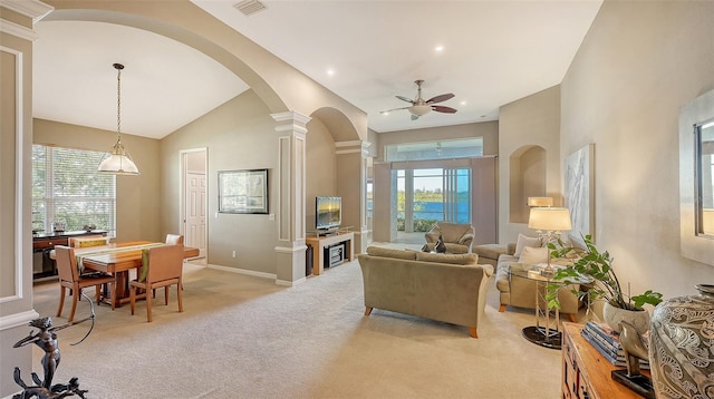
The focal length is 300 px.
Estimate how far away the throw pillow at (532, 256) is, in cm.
392.8
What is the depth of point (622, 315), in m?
1.364
